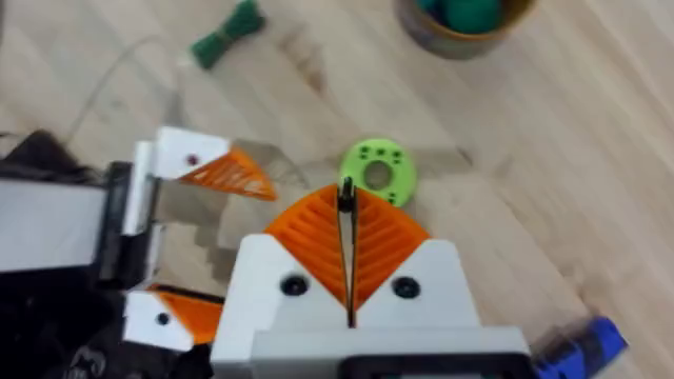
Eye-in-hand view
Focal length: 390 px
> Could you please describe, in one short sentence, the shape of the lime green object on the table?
It is a round ring with a hole in the middle.
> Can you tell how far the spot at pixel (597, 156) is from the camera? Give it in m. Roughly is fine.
0.47
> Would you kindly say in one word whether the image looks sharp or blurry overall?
Blurry
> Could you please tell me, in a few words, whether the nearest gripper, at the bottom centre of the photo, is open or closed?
Closed, or very nearly so.
